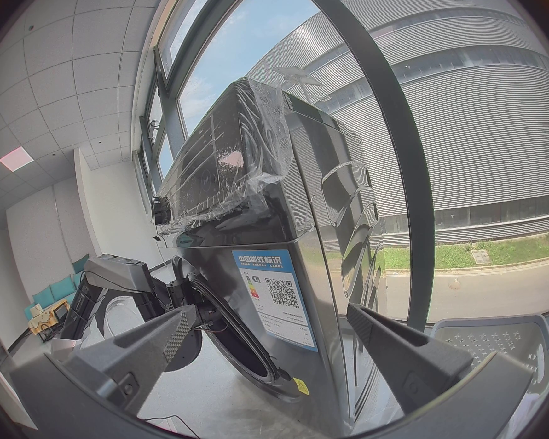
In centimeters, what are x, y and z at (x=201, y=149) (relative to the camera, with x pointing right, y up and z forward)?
(-6.4, 6.3, 13.2)

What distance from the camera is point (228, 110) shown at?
10.0cm

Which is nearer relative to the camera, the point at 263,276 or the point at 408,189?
the point at 263,276

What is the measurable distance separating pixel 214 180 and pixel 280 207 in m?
0.057

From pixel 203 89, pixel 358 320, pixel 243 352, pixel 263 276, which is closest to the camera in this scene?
pixel 358 320

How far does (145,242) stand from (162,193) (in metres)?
4.395

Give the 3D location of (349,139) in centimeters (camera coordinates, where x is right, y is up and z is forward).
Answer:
(13.7, 14.7, 26.7)

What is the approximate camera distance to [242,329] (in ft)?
0.782

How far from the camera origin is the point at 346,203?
193 millimetres

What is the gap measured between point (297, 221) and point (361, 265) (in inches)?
6.59

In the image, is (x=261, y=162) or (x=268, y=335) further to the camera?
(x=268, y=335)

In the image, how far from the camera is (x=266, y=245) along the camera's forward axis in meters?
0.121

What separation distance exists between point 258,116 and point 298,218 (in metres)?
0.075

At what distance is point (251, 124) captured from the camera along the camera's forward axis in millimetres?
97

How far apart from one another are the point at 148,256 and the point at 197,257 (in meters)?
4.467

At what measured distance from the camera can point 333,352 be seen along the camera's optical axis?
132 mm

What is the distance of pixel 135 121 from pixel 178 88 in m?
2.302

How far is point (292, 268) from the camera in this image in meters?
0.112

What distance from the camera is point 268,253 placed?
0.401ft

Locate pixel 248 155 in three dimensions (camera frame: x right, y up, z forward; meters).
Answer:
(-0.015, 0.039, 0.095)

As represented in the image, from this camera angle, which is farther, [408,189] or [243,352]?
[243,352]

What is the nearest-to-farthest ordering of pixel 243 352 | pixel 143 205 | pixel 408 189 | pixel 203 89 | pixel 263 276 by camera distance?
pixel 263 276 < pixel 408 189 < pixel 243 352 < pixel 203 89 < pixel 143 205

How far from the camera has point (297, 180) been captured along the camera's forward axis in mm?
117
